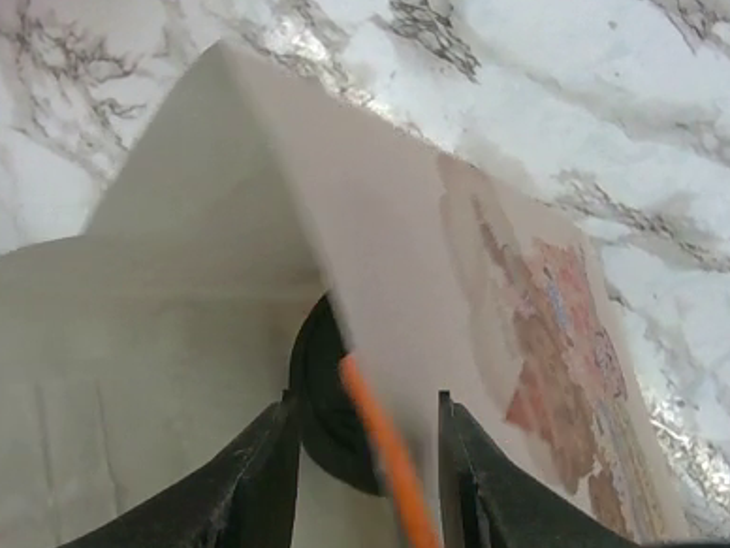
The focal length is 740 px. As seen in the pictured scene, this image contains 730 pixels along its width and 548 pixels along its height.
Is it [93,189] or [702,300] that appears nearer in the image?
[702,300]

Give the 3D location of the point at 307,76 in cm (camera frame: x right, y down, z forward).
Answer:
(-3.4, -11.8, 45.5)

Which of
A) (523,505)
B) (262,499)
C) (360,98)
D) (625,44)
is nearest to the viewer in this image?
(523,505)

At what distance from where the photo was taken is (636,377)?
395 millimetres

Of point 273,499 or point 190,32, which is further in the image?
point 190,32

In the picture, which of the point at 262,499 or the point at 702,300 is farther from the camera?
the point at 702,300

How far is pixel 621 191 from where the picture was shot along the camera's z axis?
1.335ft

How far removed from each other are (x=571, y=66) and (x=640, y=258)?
11.6 cm

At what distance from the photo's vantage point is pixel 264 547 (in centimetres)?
11.1

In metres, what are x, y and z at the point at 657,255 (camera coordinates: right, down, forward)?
(0.161, -0.010, 0.399)

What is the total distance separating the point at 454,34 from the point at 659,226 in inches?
6.35

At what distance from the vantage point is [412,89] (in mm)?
439

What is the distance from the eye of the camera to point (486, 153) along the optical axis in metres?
0.426

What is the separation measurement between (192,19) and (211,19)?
1.3 centimetres

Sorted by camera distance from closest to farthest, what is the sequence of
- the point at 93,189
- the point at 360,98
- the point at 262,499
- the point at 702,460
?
the point at 262,499
the point at 702,460
the point at 360,98
the point at 93,189

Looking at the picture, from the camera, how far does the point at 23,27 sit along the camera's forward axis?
0.502 m

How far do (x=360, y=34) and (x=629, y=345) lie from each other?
23.9 centimetres

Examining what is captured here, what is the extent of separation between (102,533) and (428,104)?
381 millimetres

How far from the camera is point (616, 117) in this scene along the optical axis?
16.21 inches

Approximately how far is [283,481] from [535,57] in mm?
354

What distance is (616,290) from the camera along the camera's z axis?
402 mm

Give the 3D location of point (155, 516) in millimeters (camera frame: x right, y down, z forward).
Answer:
(-25, 29, 88)

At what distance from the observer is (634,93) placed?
16.17 inches
